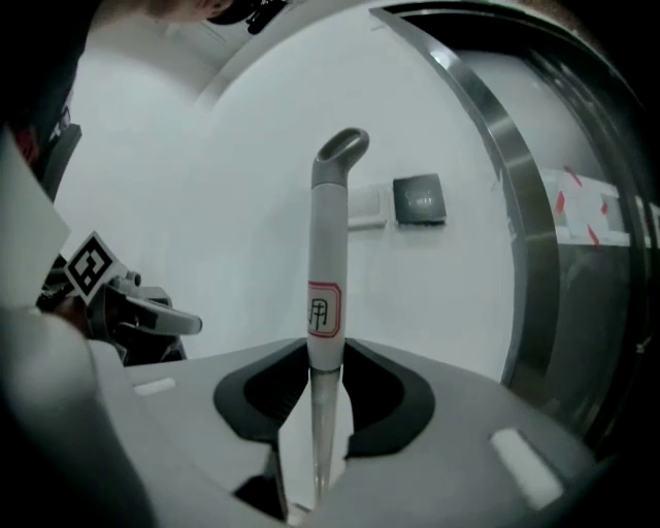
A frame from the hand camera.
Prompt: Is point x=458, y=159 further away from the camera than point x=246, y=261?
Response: no

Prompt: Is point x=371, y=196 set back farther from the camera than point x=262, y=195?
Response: no

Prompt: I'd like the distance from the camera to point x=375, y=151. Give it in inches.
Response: about 11.9 inches

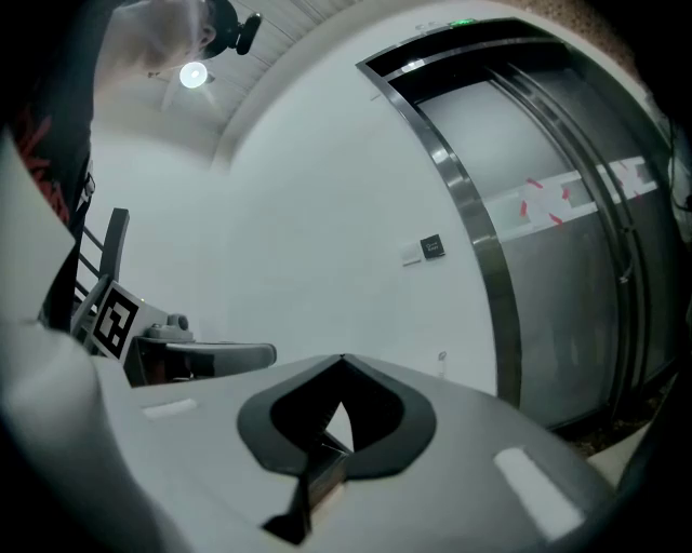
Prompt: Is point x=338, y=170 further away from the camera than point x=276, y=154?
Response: no

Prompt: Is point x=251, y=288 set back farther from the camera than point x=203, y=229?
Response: no

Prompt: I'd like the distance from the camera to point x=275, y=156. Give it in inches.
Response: about 53.2 inches

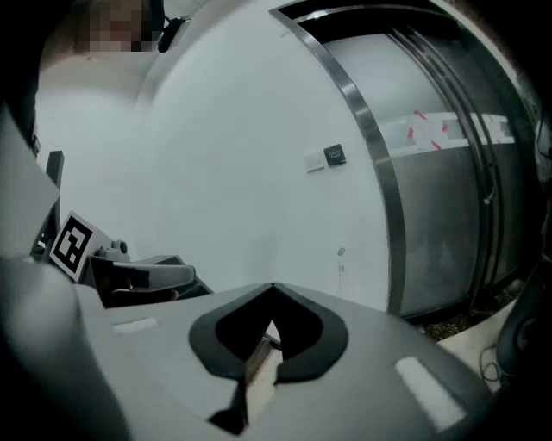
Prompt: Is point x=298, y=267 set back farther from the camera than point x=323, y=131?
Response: yes

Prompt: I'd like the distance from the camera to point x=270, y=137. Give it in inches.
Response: about 26.9 inches

